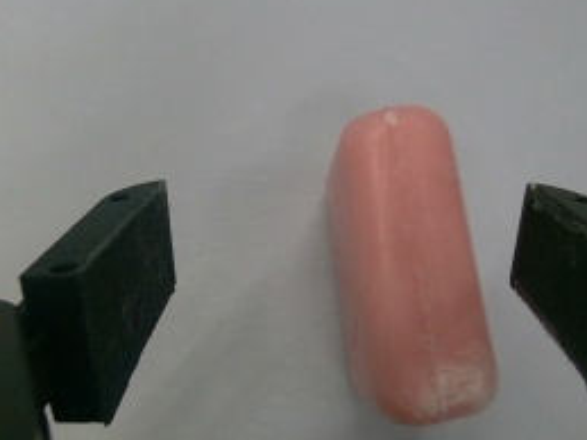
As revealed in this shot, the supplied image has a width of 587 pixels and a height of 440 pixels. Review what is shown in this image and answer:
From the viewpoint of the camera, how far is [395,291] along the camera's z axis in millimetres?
112

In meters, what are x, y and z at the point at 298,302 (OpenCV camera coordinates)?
(0.002, 0.027, 0.163)

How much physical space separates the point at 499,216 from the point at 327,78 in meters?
0.080

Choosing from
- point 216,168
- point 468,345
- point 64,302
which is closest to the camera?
point 64,302

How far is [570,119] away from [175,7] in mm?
156

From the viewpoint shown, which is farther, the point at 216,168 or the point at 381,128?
the point at 216,168

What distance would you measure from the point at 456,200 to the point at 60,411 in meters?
0.092

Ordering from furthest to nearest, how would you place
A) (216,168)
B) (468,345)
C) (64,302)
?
(216,168), (468,345), (64,302)

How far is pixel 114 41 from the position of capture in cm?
18.6

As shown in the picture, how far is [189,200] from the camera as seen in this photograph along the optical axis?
17.1 centimetres

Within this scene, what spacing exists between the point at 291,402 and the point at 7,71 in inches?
6.08

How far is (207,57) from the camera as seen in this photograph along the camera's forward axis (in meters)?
0.185

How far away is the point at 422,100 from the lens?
0.182 meters

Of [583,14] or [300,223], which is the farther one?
[583,14]

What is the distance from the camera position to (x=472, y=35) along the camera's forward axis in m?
0.188

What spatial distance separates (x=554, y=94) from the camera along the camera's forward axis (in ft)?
0.602

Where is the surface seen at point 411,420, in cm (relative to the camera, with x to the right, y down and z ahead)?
(2.6, 4.5, 10.8)

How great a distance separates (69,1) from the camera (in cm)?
19.0

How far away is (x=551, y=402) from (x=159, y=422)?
12.6 cm

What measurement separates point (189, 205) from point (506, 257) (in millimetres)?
111

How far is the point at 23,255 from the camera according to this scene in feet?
0.543

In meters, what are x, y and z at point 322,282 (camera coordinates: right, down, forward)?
(0.010, 0.021, 0.165)

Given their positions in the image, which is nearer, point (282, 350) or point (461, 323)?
point (461, 323)
